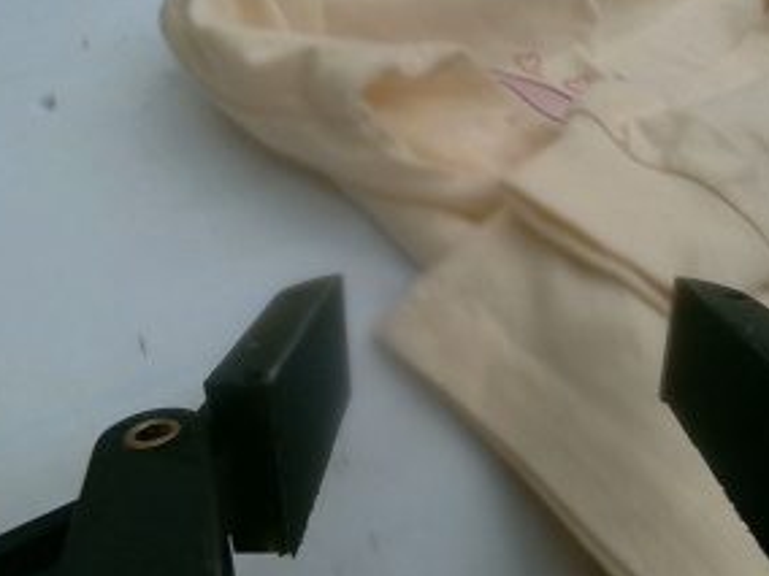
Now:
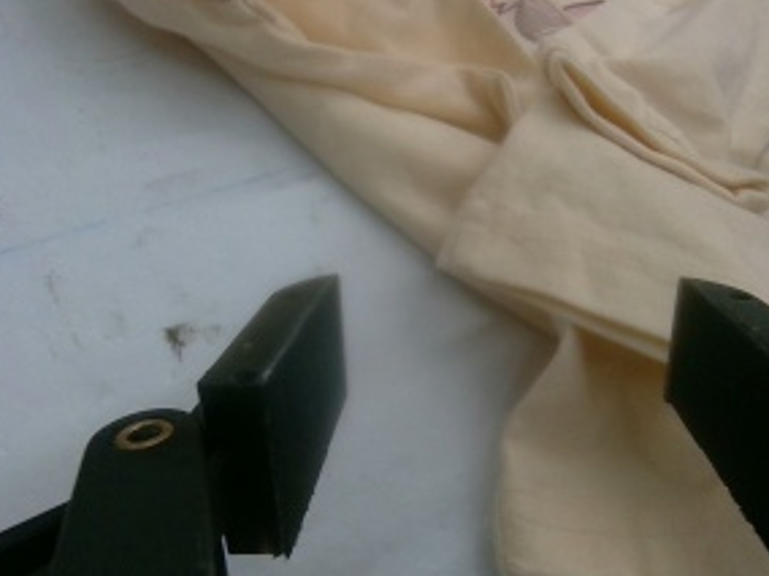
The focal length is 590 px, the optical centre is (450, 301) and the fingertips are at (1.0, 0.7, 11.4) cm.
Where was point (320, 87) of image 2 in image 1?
[431, 207]
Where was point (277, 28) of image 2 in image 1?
[395, 150]
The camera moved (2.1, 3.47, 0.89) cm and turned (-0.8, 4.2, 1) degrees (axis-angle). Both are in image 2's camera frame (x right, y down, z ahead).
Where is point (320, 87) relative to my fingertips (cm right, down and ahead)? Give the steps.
Same point in image 1: (431, 207)
Lens distortion: small
Corrected for the turn = (431, 207) rotated by (0.8, -4.2, -1) degrees = (386, 199)
Parallax in y = 199 - 87 = 112 px
Pixels from centre = 199 - 301 = -102 px
Depth = (focal length * move down - pixels from centre * move ahead) / parallax = (590 * 3.47 - (-102) * 0.89) / 112 = (2047.3 - (-90.78)) / 112 = 2138.08 / 112 = 19.1 cm
Right of the camera = (x - centre x) * depth / focal length = (320 - 450) * 19.1 / 590 = -4.2 cm
Down from the camera = (y - centre y) * depth / focal length = (87 - 301) * 19.1 / 590 = -6.9 cm
From the fingertips = (right, down, depth) - fingertips = (-4.2, -6.9, 19.1) - (1.0, 0.7, 11.4) = (-5.2, -7.6, 7.7) cm
Between the fingers? no
